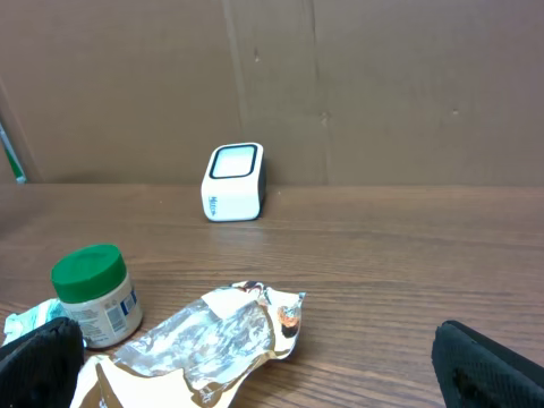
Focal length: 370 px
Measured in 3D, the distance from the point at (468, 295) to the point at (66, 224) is 0.63 meters.
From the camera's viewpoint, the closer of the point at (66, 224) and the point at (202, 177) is the point at (66, 224).
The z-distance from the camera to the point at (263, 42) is 0.58 meters.
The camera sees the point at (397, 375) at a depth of 0.29 meters.
